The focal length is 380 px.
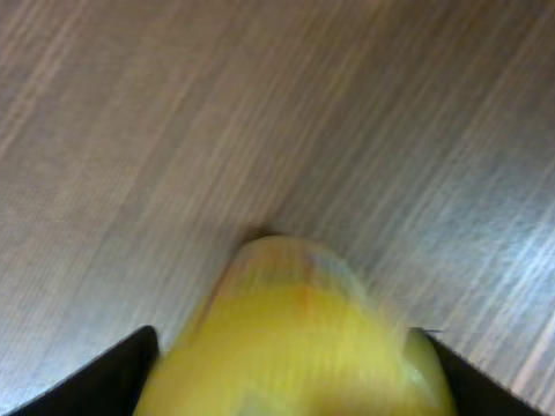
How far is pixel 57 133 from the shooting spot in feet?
0.49

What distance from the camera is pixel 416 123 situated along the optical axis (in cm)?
15.1

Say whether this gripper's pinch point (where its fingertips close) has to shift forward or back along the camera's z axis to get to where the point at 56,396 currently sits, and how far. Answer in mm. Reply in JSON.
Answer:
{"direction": "back", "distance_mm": 35}

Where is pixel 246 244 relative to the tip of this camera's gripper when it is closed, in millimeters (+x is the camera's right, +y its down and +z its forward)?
(-13, -20, 56)

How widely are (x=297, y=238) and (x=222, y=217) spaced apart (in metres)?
0.03

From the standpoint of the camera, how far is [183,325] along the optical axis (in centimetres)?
15.1

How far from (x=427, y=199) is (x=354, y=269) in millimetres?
41

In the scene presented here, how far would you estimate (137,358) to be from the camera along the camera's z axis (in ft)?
0.26

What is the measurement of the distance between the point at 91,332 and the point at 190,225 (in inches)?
2.29

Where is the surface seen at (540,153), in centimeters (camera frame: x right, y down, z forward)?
(10.9, -2.3, 15.2)

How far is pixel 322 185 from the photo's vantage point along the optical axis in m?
0.15

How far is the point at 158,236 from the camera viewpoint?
0.492 feet

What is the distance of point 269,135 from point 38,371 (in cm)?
13.2

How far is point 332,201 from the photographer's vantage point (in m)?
0.15

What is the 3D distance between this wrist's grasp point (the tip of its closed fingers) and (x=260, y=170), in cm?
7.5

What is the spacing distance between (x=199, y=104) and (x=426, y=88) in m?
0.09

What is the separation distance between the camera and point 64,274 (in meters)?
0.15

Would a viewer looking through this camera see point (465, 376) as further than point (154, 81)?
No

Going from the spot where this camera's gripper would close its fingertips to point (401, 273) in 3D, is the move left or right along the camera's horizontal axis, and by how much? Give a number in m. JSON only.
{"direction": "right", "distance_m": 0.050}

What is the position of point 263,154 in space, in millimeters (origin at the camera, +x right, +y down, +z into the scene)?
(-6, -21, 150)

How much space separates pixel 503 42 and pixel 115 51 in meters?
0.16

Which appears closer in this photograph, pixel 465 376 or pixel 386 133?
pixel 465 376

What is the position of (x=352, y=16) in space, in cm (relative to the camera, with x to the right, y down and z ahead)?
(3.0, -7.7, 15.0)

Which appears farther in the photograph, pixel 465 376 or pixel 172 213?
pixel 172 213

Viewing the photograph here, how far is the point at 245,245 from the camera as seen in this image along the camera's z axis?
15.1cm
